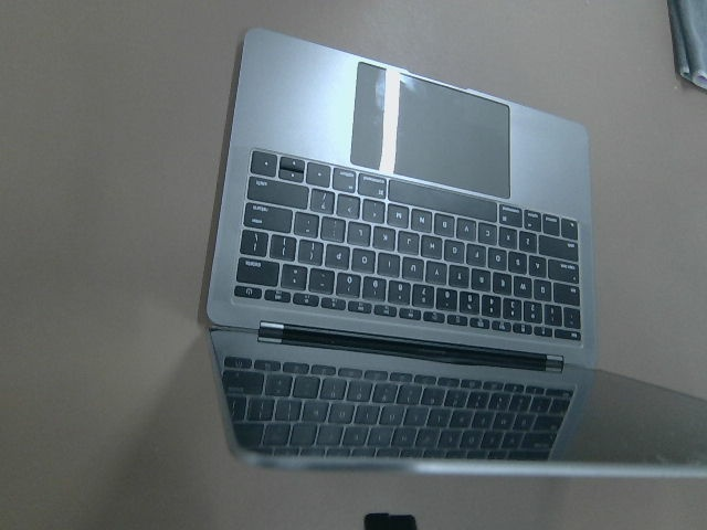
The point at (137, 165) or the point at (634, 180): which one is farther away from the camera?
the point at (634, 180)
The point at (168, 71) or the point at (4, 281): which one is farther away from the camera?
the point at (168, 71)
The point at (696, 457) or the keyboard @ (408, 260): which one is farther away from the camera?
the keyboard @ (408, 260)
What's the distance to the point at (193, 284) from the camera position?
about 32.5 centimeters
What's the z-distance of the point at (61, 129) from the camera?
about 31.6 centimeters
